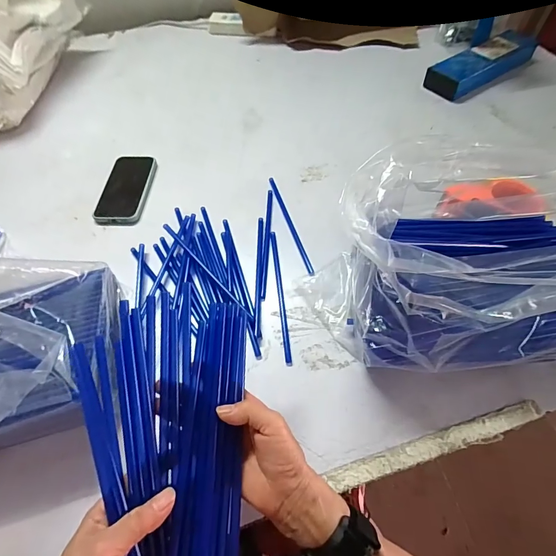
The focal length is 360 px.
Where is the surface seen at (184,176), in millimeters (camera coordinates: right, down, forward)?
(-174, -190, 668)

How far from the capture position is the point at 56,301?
41.6 centimetres

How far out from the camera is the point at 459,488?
1023 millimetres

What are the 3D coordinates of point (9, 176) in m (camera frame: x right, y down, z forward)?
(-0.511, -0.193, 0.682)

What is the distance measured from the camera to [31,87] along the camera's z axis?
2.568 feet

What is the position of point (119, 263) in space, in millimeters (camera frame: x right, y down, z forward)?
(-244, -22, 552)

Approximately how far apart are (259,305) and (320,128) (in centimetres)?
43.6

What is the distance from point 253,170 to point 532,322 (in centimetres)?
50.0

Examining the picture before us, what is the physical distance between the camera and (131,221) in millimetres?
606

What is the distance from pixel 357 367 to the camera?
1.507 ft

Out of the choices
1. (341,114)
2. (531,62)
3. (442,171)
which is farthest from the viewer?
(531,62)

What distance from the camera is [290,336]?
0.487m

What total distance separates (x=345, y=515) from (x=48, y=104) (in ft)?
3.126

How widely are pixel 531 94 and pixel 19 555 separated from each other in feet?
3.839

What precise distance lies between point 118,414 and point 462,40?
3.528 ft

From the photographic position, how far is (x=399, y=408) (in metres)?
0.432

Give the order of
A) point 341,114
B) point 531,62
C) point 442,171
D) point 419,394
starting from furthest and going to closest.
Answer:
point 531,62 → point 341,114 → point 419,394 → point 442,171

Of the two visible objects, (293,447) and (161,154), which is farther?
(161,154)

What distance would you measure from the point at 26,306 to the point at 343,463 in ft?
1.293

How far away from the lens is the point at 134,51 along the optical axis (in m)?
0.894

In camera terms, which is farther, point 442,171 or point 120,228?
point 120,228

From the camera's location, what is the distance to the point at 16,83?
71.5cm

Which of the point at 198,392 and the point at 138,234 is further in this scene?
the point at 138,234
